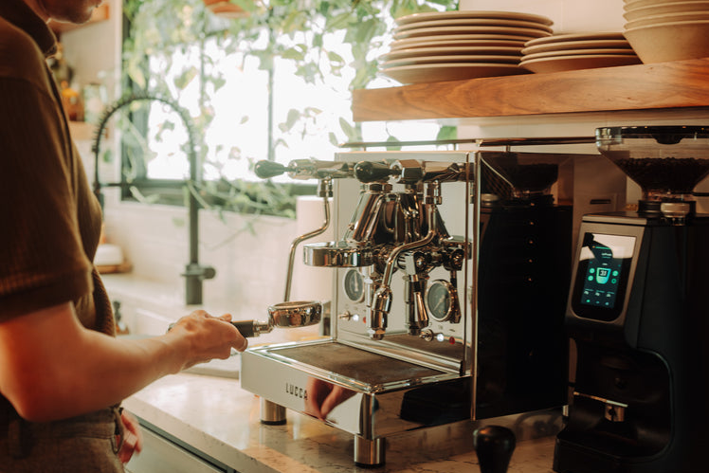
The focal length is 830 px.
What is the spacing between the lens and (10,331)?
745 millimetres

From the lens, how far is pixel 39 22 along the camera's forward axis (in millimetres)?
901

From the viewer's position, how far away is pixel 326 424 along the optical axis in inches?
49.7

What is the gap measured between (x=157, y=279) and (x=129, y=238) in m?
0.31

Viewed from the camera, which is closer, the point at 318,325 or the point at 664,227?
the point at 664,227

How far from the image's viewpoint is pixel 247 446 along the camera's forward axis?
1294 millimetres

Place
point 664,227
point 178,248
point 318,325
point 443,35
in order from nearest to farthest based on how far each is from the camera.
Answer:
point 664,227 < point 443,35 < point 318,325 < point 178,248

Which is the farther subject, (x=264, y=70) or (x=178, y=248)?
(x=178, y=248)

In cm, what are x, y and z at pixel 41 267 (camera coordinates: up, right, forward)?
(-3, -28, 74)

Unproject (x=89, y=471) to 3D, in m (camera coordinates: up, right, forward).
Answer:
(-0.26, -0.30, 0.94)

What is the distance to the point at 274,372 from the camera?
4.48 ft

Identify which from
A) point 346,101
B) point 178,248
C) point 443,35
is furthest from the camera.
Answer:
point 178,248

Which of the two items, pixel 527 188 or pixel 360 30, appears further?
pixel 360 30

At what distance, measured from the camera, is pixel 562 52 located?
4.29ft

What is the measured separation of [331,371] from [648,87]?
0.62 meters

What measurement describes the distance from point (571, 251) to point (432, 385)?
35 centimetres

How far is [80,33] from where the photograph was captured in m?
3.83

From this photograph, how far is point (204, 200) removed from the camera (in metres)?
2.94

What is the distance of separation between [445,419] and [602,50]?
2.00ft

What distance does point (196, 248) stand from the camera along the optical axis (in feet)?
9.01

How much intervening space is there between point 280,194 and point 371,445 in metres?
1.57

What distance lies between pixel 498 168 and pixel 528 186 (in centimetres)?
7

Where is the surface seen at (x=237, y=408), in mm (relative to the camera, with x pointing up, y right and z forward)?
(-312, -214, 1527)
